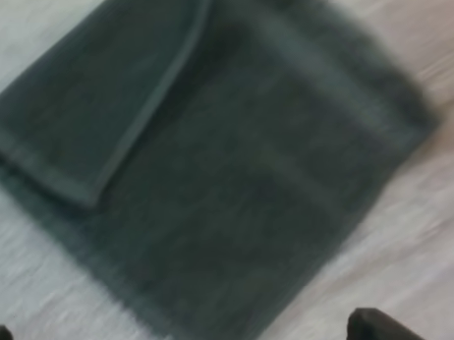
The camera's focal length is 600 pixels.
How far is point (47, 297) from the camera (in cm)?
29.6
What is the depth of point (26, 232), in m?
0.304
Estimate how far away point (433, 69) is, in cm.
41.5
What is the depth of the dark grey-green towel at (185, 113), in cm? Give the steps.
Actual size ≈ 19.9 cm
Opposite edges: (85, 19), (332, 253)
Apparent size = √((332 - 85)² + (253 - 19)²) = 340 px
Distance = focal length · actual size / apparent size = 600 · 19.9 / 340 = 35.1 cm
